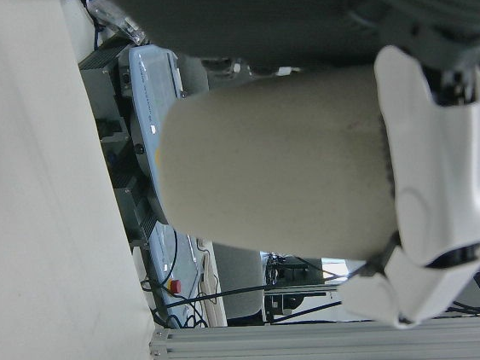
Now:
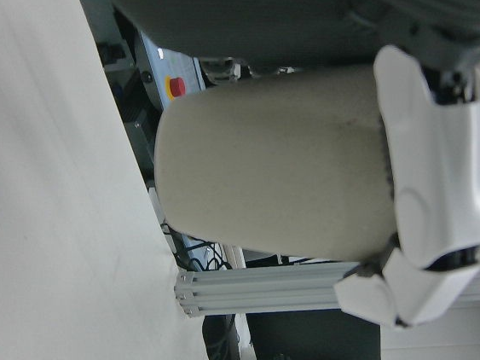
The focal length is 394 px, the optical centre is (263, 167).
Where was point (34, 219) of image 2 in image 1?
[29, 278]
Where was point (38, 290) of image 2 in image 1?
[26, 341]
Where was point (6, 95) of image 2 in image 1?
[18, 174]
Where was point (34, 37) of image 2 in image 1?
[45, 125]
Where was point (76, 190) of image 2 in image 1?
[67, 252]
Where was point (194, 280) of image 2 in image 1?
[170, 337]
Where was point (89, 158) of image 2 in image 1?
[81, 223]
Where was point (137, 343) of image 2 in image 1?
out of view
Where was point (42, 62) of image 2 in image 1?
[49, 145]
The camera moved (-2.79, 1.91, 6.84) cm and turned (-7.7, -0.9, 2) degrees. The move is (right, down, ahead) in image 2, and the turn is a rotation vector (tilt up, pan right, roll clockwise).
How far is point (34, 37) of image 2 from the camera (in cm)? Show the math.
Match in image 1: (45, 125)
Lens distortion: small
Without the rotation = (45, 125) rotated by (7.7, 0.9, -2) degrees = (46, 79)
Disparity in y = 79 - 37 = 42 px
Pixels from centre = 79 - 167 = -88 px
Depth = (focal length * move down - pixels from centre * move ahead) / disparity = (394 * 1.91 - (-88) * 6.84) / 42 = (752.54 - (-601.92)) / 42 = 1354.46 / 42 = 32.2 cm
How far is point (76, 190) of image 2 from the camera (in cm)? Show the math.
Match in image 1: (67, 252)
Lens distortion: small
Without the rotation = (67, 252) rotated by (7.7, 0.9, -2) degrees = (81, 204)
Disparity in y = 204 - 190 = 14 px
Pixels from centre = 204 - 167 = 37 px
Depth = (focal length * move down - pixels from centre * move ahead) / disparity = (394 * 1.91 - 37 * 6.84) / 14 = (752.54 - 253.08) / 14 = 499.46 / 14 = 35.7 cm
